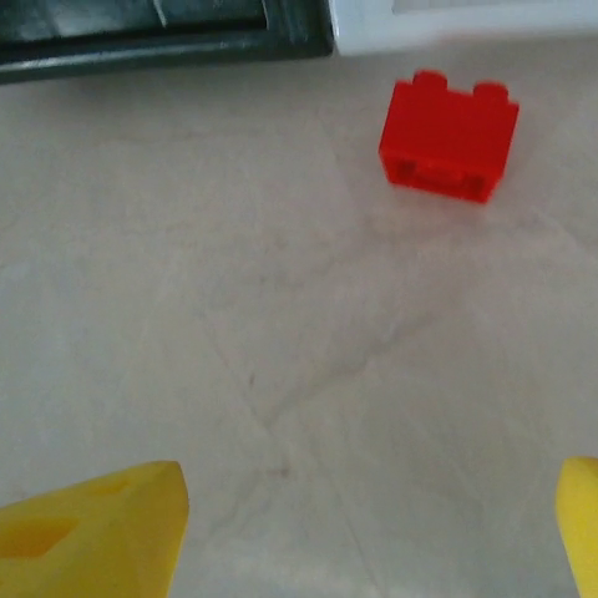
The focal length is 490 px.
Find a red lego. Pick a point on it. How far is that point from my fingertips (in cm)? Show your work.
Where the fingertips would meet: pixel (369, 485), depth ≈ 9.3 cm
Red lego: pixel (446, 137), depth ≈ 12.0 cm
Ahead = object depth - fingertip depth = 12.0 - 9.3 = 2.7 cm
Right of the fingertips ≈ 1.9 cm
Down from the fingertips ≈ -7.5 cm
Distance = √(ahead² + right² + down²) = √(2.7² + 1.9² + (-7.5)²) = 8.2 cm
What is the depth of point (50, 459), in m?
0.169
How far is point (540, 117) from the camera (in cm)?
14.7
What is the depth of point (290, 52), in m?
0.125
